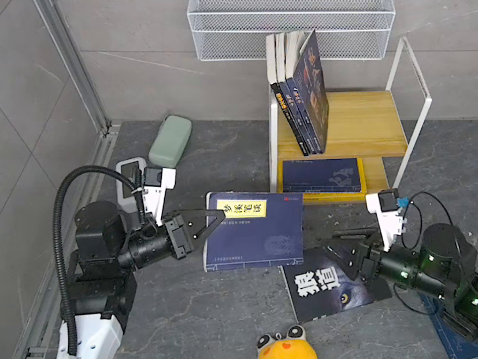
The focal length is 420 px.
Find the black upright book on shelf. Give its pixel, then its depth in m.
(270, 48), 0.791 m
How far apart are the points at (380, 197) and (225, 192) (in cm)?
25.5
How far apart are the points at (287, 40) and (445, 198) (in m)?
0.58
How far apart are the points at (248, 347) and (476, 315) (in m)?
0.46
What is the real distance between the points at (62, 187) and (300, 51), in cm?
46.3
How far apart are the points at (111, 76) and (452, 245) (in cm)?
98.9
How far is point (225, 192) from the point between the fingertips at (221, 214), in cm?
3.7
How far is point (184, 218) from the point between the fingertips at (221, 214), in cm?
7.2
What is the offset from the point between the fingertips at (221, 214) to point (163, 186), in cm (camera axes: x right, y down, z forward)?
-8.3, -5.1, -5.3
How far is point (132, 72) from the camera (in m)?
1.15
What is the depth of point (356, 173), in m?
1.02
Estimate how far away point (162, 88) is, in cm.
113.4
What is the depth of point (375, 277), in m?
0.66
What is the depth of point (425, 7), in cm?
100.8
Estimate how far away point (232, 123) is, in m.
1.24
